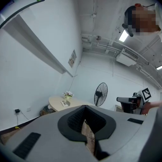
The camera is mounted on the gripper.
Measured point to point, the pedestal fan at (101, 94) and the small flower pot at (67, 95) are 1.02 m apart.
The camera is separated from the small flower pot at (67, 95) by 0.97 m.
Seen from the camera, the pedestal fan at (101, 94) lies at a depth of 1.40 m.
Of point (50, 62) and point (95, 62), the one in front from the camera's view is point (50, 62).
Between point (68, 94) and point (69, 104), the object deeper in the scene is point (68, 94).
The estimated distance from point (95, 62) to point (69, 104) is 2.29 m.
